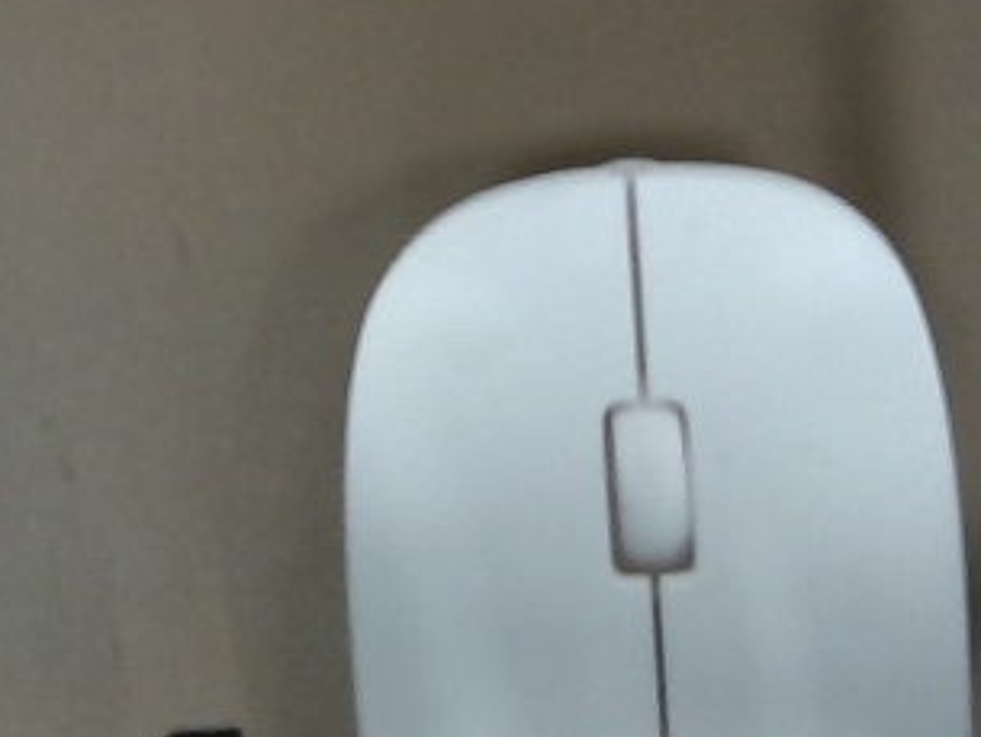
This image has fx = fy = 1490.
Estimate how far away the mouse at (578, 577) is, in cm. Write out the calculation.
Real span ~ 5.6 cm
Endpoints: (349, 582), (964, 571)
Apparent span = sqrt((964 - 349)**2 + (582 - 571)**2) = 615 px
Distance = focal length * real span / apparent span = 1490 * 5.6 / 615 = 13.6 cm
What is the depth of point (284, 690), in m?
0.163
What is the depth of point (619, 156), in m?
0.148
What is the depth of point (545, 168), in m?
0.148
